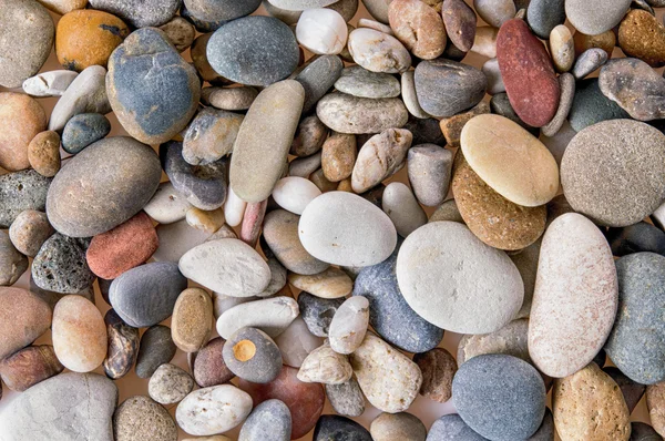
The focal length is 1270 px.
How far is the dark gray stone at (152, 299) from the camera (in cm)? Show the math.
Endpoints: (109, 287), (186, 286)
Actual size ≈ 2.8 cm
Size in pixels = √((186 − 109)² + (287 − 286)²) = 77 px
Distance from the camera = focal length × actual size ÷ size in pixels = 1270 × 2.8 ÷ 77 = 46.2 cm
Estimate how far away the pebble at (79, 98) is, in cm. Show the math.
Endpoints: (103, 67), (49, 129)
Actual size ≈ 3.0 cm
Size in pixels = √((103 − 49)² + (129 − 67)²) = 82 px
Distance from the camera = focal length × actual size ÷ size in pixels = 1270 × 3.0 ÷ 82 = 46.5 cm
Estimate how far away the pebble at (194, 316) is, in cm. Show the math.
Endpoints: (195, 287), (188, 353)
Actual size ≈ 2.4 cm
Size in pixels = √((195 − 188)² + (353 − 287)²) = 66 px
Distance from the camera = focal length × actual size ÷ size in pixels = 1270 × 2.4 ÷ 66 = 46.2 cm
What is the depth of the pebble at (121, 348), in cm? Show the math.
Endpoints: (112, 309), (110, 378)
Actual size ≈ 2.6 cm
Size in pixels = √((112 − 110)² + (378 − 309)²) = 69 px
Distance from the camera = focal length × actual size ÷ size in pixels = 1270 × 2.6 ÷ 69 = 47.9 cm
